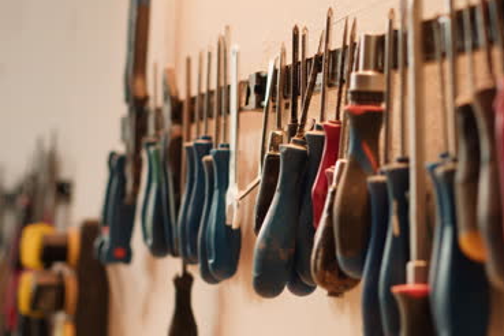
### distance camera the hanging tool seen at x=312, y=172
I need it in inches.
It's 29.5 inches away.

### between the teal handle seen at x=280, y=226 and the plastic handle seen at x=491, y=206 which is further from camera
The farther one is the teal handle.

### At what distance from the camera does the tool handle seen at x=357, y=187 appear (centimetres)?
The camera is 64.6 centimetres from the tool handle seen at x=357, y=187.

